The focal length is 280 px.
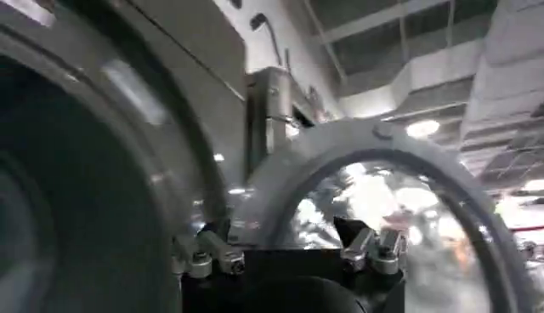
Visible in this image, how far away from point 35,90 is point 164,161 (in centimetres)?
13.4

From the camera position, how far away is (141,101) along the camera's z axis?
31.8 cm

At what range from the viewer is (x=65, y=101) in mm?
256

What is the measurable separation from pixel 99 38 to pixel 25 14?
5.7cm

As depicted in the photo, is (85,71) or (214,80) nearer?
(85,71)

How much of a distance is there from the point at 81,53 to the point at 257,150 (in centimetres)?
30.5

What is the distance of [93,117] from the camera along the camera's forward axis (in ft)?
0.888

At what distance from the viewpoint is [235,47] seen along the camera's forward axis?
49.5 cm

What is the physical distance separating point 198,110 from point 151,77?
7.5cm

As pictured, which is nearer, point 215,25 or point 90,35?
point 90,35

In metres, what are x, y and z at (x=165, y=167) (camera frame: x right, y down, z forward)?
(-0.127, 0.009, 0.330)

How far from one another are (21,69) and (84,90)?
47 mm

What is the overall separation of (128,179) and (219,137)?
0.155 meters

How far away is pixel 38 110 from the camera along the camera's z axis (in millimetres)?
248

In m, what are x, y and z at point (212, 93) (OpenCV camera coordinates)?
(-0.089, -0.099, 0.419)

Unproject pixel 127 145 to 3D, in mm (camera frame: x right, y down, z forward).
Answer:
(-152, -15, 291)

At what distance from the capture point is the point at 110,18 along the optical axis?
0.952 ft

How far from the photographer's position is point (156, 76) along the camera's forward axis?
0.333 meters

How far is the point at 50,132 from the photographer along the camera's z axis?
0.842 feet

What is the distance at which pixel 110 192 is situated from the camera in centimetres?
28.8

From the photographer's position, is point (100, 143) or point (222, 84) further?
point (222, 84)
